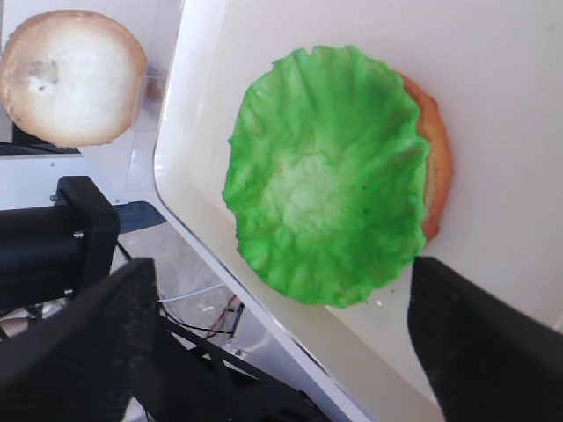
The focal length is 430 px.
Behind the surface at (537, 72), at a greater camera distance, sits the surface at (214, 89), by 12.9 cm.
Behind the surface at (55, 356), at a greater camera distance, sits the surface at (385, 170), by 9.3 cm.
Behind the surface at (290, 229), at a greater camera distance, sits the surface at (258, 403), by 26.8 cm.
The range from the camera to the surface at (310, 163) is 19.0 cm.
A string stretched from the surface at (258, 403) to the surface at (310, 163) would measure 37.0 cm.
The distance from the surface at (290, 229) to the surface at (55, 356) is 13.6 cm.
